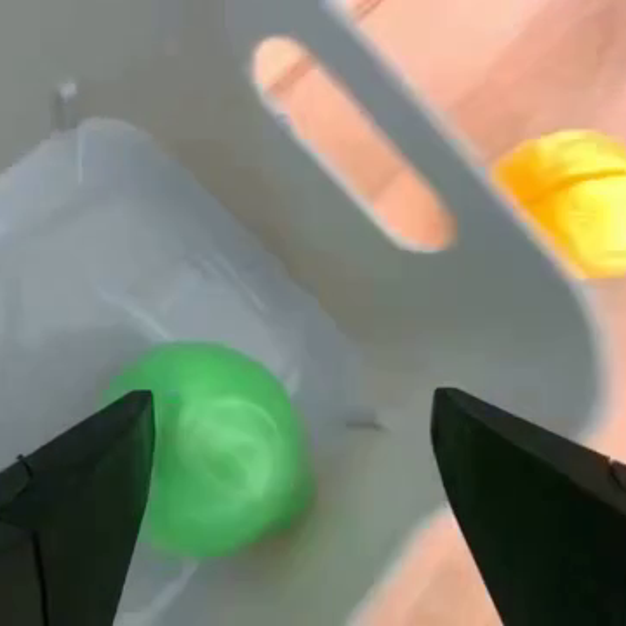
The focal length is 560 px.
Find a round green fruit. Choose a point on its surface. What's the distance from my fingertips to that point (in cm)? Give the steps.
Where the fingertips would meet: at (291, 411), depth ≈ 10.9 cm
Round green fruit: at (207, 447), depth ≈ 12.4 cm
Forward = object depth - fingertip depth = 12.4 - 10.9 = 1.5 cm
Right of the fingertips ≈ -1.7 cm
Down from the fingertips ≈ 1.1 cm
Total distance = √(forward² + right² + down²) = √(1.5² + (-1.7)² + 1.1²) = 2.5 cm
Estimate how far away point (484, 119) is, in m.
0.213
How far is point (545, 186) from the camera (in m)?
0.170
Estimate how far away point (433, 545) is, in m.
0.182
